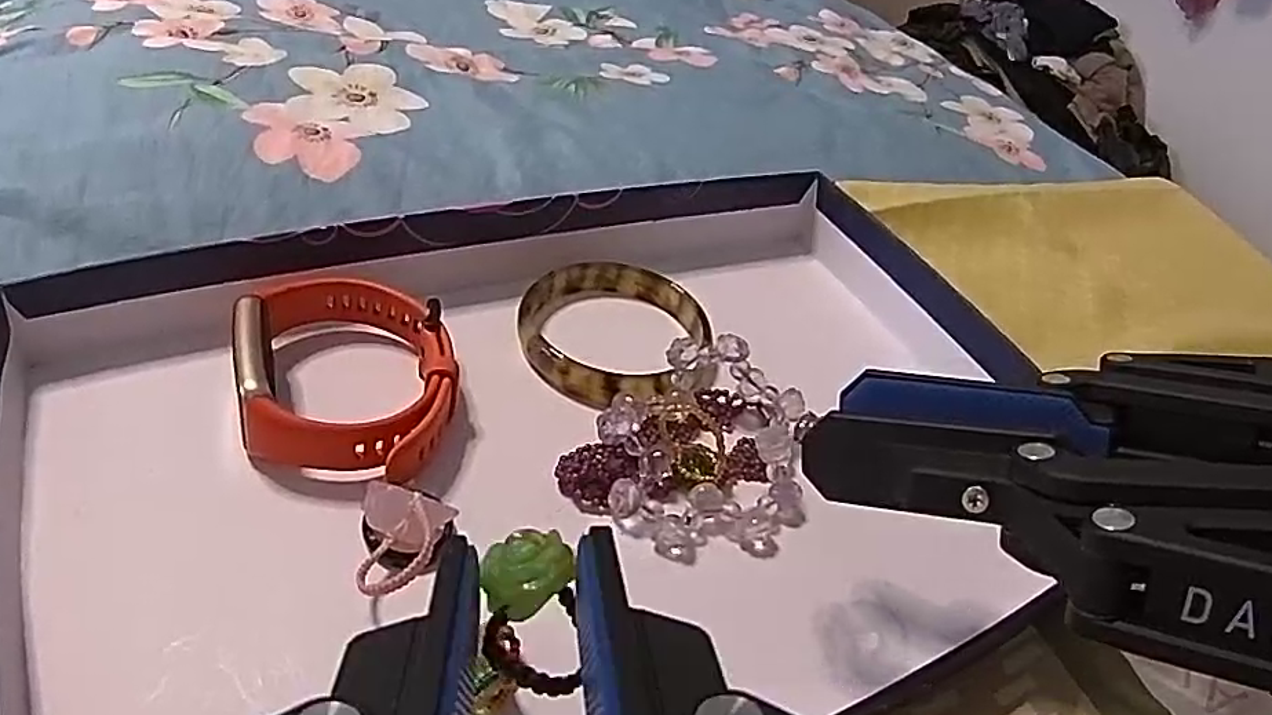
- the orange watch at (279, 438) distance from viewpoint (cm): 20.5
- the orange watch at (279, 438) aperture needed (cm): 5.9
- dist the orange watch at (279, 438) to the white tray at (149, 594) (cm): 5.1
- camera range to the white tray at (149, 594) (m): 0.182
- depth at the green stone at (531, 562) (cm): 13.0
